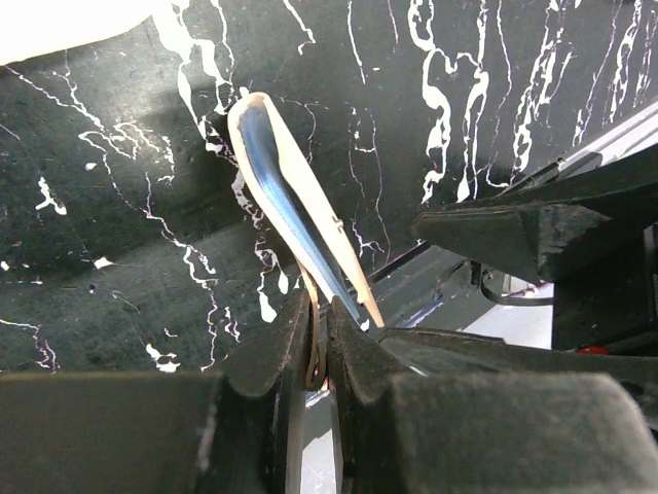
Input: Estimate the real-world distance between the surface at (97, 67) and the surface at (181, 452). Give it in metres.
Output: Approximately 0.160 metres.
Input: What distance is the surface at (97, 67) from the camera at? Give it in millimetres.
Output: Approximately 146 millimetres.
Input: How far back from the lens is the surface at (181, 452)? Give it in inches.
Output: Approximately 1.2 inches.
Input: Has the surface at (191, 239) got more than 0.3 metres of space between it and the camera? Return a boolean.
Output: False
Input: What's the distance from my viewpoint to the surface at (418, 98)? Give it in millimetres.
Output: Approximately 246 millimetres.
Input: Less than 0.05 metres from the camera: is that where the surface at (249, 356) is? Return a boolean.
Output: False
